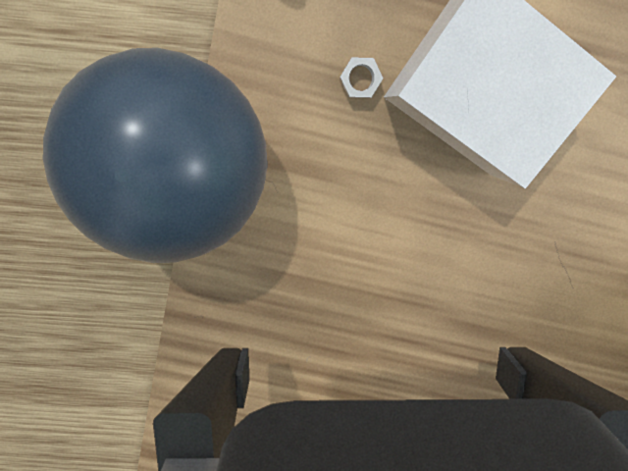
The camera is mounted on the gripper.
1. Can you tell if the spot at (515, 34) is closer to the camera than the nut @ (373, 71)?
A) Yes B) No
A
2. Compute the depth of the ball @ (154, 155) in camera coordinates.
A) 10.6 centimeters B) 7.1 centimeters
A
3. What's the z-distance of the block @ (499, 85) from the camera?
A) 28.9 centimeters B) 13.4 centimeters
B
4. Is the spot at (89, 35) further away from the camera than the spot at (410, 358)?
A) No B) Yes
A
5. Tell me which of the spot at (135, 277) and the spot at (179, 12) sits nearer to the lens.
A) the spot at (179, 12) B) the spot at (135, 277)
A
